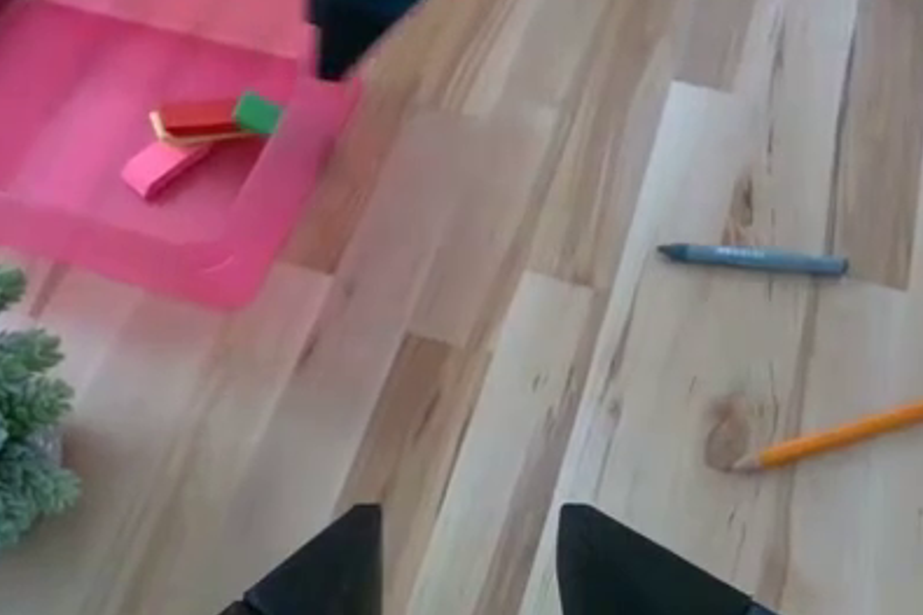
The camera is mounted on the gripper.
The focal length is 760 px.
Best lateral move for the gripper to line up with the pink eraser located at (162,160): left.
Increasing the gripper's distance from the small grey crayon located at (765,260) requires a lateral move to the left.
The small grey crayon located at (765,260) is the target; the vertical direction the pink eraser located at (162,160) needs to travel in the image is down.
